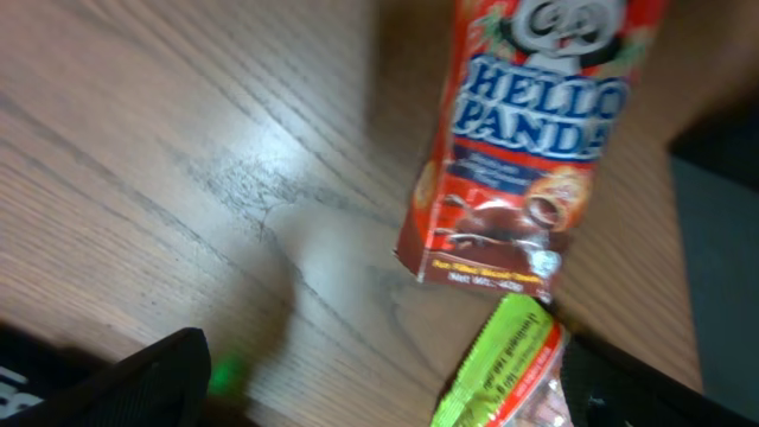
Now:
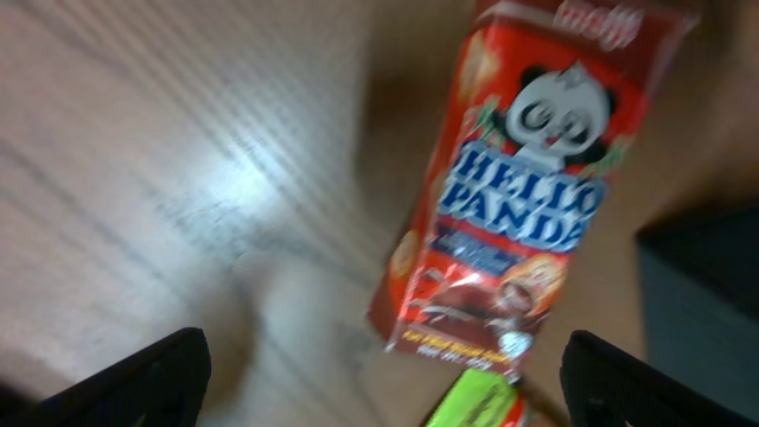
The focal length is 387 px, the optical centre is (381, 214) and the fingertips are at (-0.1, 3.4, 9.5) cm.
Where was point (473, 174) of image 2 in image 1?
[485, 91]
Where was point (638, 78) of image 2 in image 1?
out of view
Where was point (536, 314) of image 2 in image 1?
[564, 230]
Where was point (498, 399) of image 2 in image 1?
[535, 326]
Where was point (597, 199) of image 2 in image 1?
[619, 102]
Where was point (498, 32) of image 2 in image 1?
out of view
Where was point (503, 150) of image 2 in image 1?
[514, 61]
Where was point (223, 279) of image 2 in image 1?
[257, 234]
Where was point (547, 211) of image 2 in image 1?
[565, 120]
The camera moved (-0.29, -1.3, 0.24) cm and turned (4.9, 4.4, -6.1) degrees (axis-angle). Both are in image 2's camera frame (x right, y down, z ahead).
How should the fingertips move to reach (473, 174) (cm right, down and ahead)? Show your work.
Same point in image 1: (485, 91)
Lens distortion: small
Without the rotation = (485, 91) rotated by (-4.9, -4.4, 6.1) degrees = (462, 138)
Disparity in y = 138 - 174 = -36 px
Pixels from centre = 138 - 214 = -76 px
Depth = (focal length * move down - pixels from centre * move ahead) / disparity = (387 * (-1.3) - (-76) * 0.24) / (-36) = (-503.1 - (-18.24)) / (-36) = -484.86 / (-36) = 13.5 cm
Right of the camera = (x - centre x) * depth / focal length = (473 - 381) * 13.5 / 387 = 3.2 cm
Down from the camera = (y - centre y) * depth / focal length = (174 - 214) * 13.5 / 387 = -1.4 cm
Offset = (right, down, depth) - fingertips = (3.2, -1.4, 13.5) - (-0.1, 3.4, 9.5) = (3.3, -4.8, 4.0) cm
Between the fingers? no
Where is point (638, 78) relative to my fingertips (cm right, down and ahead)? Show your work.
Same point in image 1: out of view, so can't triangulate
Depth ~ 11.7 cm
Right of the camera ~ 7.9 cm
Down from the camera ~ -4.2 cm
Offset = (right, down, depth) - fingertips = (7.9, -4.2, 11.7) - (-0.1, 3.4, 9.5) = (8.0, -7.6, 2.2) cm
Between the fingers? no
